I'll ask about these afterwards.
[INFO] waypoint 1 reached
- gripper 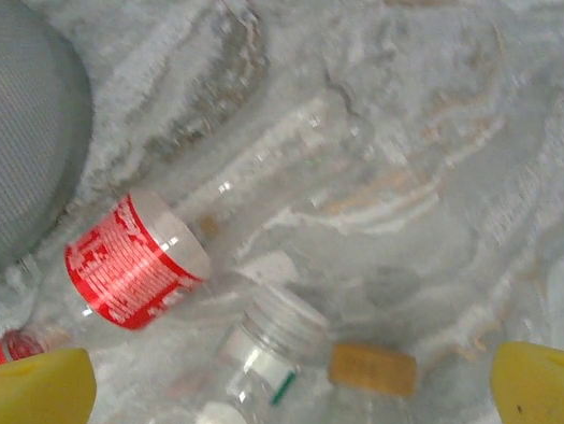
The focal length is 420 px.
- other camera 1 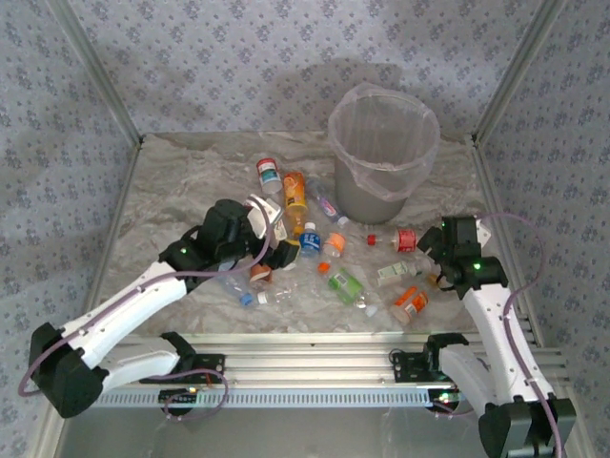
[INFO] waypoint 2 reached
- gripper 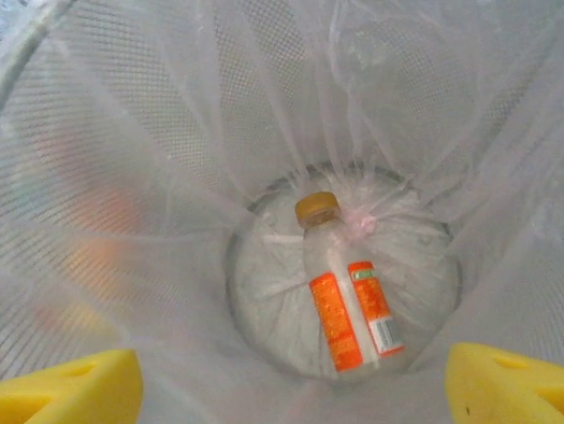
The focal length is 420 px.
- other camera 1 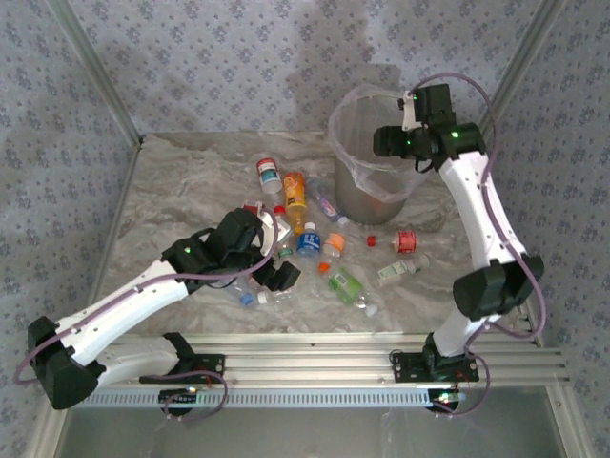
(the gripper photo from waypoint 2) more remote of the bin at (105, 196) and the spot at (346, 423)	The spot at (346, 423)
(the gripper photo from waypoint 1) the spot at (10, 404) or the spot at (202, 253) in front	The spot at (10, 404)
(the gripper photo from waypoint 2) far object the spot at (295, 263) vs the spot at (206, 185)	The spot at (295, 263)
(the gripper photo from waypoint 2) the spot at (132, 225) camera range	232 millimeters
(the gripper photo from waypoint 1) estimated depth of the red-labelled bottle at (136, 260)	198 millimeters
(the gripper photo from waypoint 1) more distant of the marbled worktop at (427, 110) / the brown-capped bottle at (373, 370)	The marbled worktop
